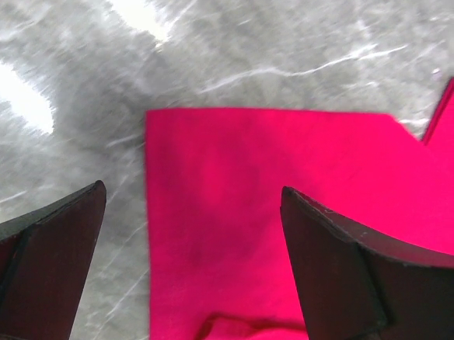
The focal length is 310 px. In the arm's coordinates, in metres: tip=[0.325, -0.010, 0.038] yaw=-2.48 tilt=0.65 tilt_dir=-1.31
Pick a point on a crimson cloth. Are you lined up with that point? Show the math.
Crimson cloth: at (221, 163)
Spot straight below the gripper: (180, 173)
Gap right in the image ≈ 0.024 m
Gap up in the image ≈ 0.004 m
Image right, in the arm's axes = (cos(yaw), sin(yaw)) = (cos(-2.48), sin(-2.48)) = (-0.789, -0.614)
Image up, in the arm's axes = (-sin(yaw), cos(yaw)) = (0.614, -0.789)
Move = gap right × image right + gap up × image up = 0.024 × (-0.789, -0.614) + 0.004 × (0.614, -0.789) = (-0.016, -0.018) m
Target = tip + move = (0.325, -0.010) + (-0.016, -0.018) = (0.309, -0.028) m
Length of the move = √((-0.016)² + (-0.018)²) = 0.024 m
Lined up (within 0.02 m)? 0.024 ≥ 0.02, so no
